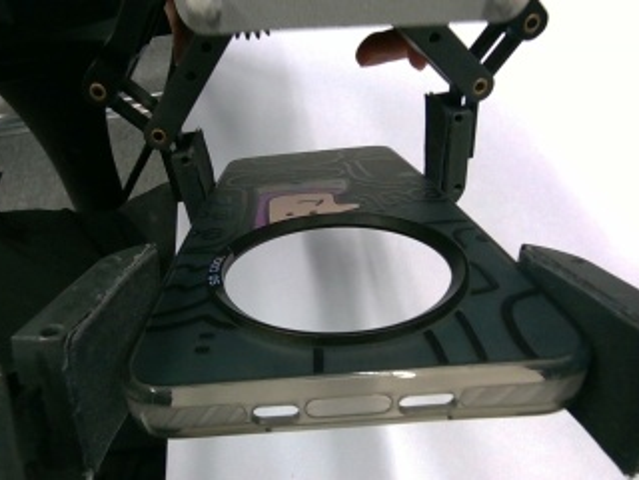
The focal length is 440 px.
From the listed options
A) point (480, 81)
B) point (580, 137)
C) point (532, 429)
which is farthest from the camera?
point (580, 137)

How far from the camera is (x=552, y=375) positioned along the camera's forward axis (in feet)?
0.239

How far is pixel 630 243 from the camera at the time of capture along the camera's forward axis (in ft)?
0.779

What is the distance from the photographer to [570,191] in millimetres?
260

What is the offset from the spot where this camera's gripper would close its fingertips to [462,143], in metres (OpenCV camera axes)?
(0.048, -0.041, 0.045)

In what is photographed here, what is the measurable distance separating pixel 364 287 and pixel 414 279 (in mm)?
27

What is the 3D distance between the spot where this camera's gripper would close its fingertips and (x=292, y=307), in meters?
0.115

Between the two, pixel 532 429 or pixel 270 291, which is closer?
pixel 532 429

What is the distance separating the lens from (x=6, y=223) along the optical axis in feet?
0.971

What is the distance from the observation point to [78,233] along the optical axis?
0.322 m

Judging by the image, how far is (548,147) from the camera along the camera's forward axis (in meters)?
0.281

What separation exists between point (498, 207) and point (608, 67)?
16.6 centimetres

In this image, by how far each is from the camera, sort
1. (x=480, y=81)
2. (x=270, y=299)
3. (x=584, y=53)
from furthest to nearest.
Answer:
(x=584, y=53) → (x=270, y=299) → (x=480, y=81)

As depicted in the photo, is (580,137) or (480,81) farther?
(580,137)

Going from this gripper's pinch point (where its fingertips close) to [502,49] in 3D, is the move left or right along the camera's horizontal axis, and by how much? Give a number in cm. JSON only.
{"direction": "right", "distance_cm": 5.8}

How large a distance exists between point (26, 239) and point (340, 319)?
226mm

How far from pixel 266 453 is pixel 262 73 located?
0.270 metres

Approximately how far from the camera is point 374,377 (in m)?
0.071

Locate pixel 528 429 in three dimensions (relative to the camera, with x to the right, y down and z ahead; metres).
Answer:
(0.088, 0.080, 0.187)

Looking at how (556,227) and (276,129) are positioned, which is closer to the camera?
(556,227)

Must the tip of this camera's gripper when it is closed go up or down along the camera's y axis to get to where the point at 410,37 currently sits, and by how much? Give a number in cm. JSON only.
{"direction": "up", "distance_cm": 7.0}

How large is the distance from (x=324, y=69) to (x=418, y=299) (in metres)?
0.203

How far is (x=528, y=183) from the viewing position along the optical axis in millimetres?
264

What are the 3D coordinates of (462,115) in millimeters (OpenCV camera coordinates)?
(49, -43, 151)

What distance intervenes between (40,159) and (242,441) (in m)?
1.302

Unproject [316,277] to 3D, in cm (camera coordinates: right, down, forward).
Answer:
(-0.2, 2.0, 23.2)

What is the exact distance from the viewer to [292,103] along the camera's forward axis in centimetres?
31.4
